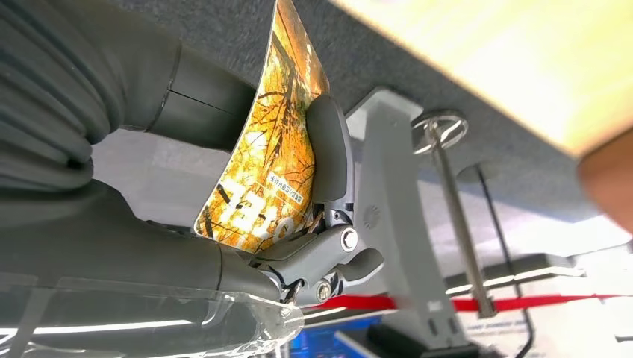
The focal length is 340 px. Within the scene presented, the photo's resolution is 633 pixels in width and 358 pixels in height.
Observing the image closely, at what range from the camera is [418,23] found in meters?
0.251

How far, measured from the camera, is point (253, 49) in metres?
1.196

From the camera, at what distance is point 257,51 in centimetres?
120.6

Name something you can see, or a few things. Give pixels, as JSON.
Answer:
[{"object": "card", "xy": [265, 142]}]

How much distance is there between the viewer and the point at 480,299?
5.034 feet

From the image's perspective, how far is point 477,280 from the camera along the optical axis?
1565 millimetres
